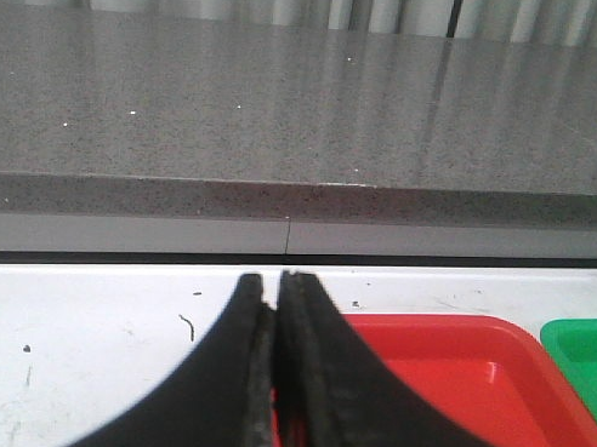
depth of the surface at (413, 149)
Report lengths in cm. 65.2 cm
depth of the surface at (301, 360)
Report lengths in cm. 9.3 cm
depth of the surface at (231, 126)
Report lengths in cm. 65.3 cm
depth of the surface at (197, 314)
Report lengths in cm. 52.6 cm
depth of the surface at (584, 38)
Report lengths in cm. 123.0 cm
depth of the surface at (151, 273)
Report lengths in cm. 56.8 cm
